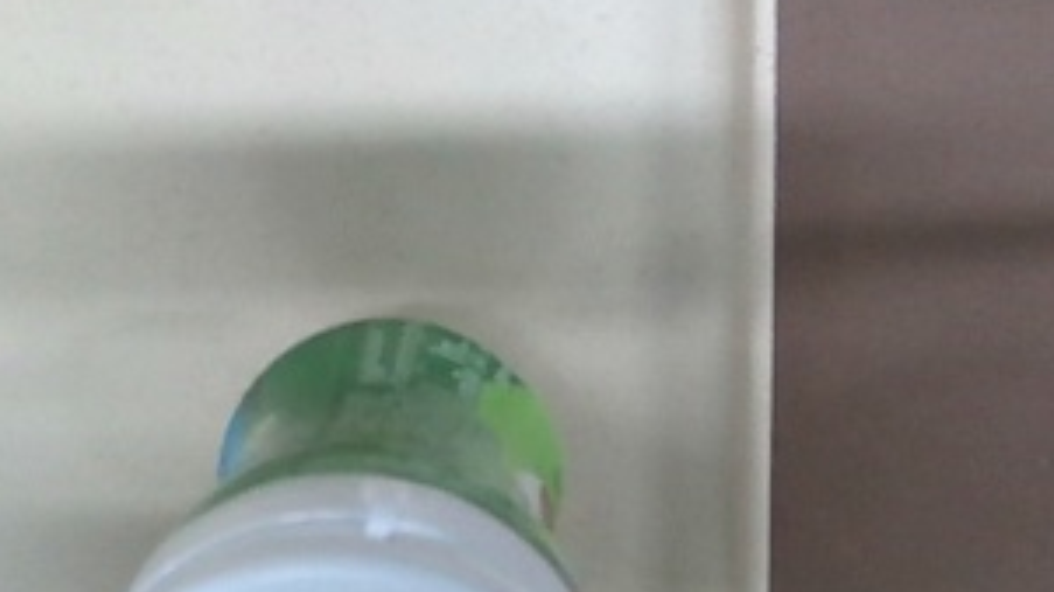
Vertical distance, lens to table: 226 mm
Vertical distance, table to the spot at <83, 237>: 0 mm
